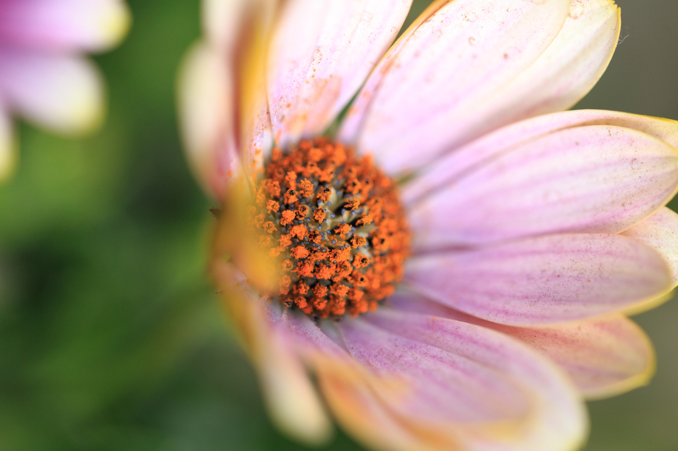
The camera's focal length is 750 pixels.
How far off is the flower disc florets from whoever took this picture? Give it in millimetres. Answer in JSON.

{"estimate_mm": 55}

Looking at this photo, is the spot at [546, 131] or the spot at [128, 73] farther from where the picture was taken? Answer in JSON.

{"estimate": "spot at [128, 73]"}

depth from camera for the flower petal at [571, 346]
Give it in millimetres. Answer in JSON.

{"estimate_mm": 50}

